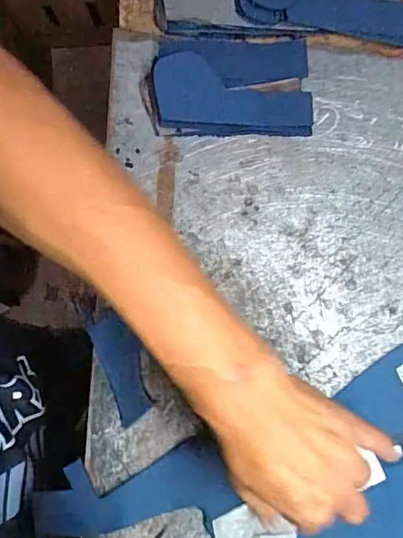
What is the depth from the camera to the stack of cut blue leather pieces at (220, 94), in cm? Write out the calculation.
Edges: (148, 94), (310, 94)
Actual size across the view: about 14.7 cm
Size in pixels = 310 - 148 = 162 px
Focal length: about 500 px
Distance from the camera = focal length * actual size / size in pixels = 500 * 14.7 / 162 = 45.4 cm
